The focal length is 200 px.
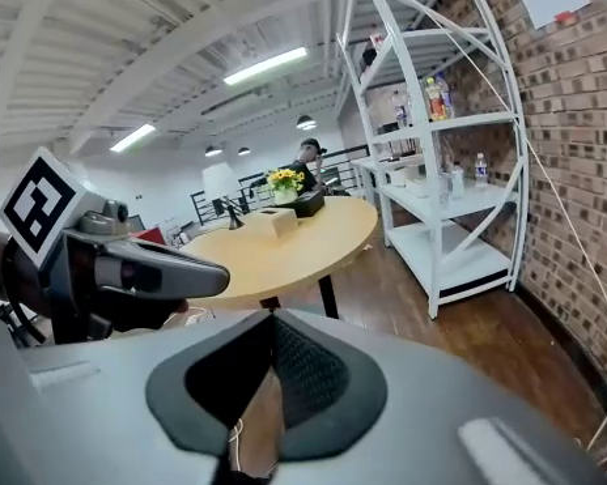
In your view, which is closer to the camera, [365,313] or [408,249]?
[365,313]

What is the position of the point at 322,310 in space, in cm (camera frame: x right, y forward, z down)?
(13.1, 131.7, 45.5)

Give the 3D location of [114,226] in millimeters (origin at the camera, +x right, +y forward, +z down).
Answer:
(-157, 122, -8)

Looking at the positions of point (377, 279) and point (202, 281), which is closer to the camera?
point (202, 281)

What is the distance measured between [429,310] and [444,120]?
94.6 cm

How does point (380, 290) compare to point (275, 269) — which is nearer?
point (275, 269)

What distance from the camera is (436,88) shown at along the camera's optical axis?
24.88 inches

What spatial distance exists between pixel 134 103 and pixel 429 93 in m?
4.048

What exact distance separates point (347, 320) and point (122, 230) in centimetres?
123.4

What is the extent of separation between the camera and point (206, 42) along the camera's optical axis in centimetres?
124.3

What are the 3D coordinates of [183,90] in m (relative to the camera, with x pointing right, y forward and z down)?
(-2.070, 2.484, -2.660)

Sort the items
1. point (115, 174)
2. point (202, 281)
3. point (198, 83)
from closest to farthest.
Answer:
point (202, 281)
point (198, 83)
point (115, 174)

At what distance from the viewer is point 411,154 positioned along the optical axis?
6.088 ft

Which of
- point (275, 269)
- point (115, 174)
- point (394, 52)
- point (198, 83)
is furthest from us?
point (115, 174)

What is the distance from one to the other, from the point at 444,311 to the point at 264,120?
16.669 feet

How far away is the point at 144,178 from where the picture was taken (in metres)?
3.847

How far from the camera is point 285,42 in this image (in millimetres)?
2067

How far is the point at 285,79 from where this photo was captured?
3.107m

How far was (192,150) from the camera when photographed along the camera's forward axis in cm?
484.0

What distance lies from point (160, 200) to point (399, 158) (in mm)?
5348

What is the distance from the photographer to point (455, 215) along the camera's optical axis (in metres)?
0.813

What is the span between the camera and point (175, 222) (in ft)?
15.561

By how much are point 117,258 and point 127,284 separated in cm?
2.0
